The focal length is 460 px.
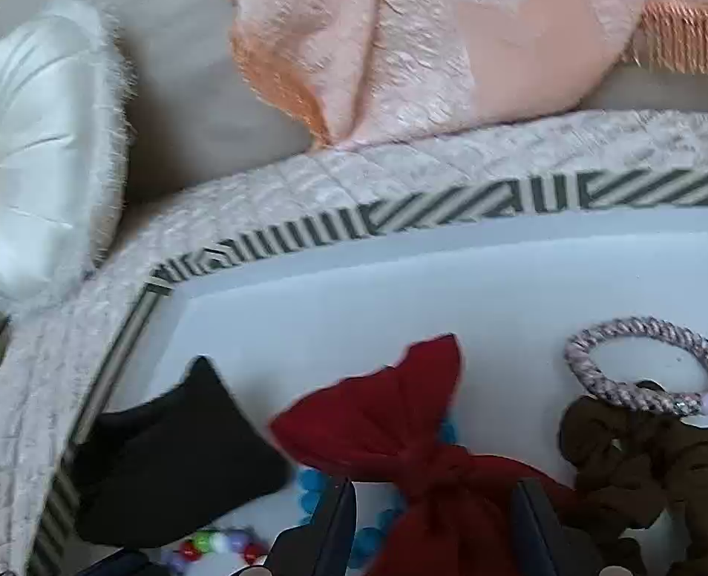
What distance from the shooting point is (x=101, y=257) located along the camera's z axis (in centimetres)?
44.4

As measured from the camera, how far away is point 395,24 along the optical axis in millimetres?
303

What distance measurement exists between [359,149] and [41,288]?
376 mm

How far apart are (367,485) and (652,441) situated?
0.316ft

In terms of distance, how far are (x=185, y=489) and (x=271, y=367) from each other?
2.96 inches

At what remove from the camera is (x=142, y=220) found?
1.615 ft

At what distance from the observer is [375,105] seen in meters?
0.350

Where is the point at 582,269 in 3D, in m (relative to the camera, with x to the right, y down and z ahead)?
(0.096, -0.011, 0.179)

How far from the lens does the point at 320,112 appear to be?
1.251 ft

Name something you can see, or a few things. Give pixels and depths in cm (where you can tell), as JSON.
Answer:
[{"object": "braided lilac hair tie", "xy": [651, 375]}, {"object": "crinkly brown scrunchie", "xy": [666, 470], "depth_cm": 9.2}]

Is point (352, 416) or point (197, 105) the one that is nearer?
point (352, 416)

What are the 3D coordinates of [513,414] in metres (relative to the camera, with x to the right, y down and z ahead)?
(0.055, 0.043, 0.146)

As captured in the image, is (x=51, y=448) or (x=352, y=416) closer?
(x=352, y=416)

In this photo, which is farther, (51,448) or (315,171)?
(315,171)

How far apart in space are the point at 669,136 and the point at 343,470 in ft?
0.912

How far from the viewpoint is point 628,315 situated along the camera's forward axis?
0.504ft

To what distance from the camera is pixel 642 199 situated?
169 millimetres

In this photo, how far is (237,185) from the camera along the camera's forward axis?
45.2 centimetres
